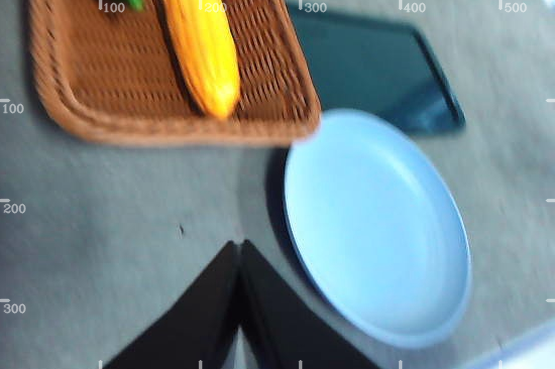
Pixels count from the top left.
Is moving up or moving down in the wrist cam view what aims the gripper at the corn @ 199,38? Up
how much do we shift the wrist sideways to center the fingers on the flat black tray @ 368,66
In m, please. 0.142 m to the right
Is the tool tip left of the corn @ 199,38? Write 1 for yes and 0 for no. 0
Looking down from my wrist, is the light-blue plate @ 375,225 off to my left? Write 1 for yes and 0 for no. 0
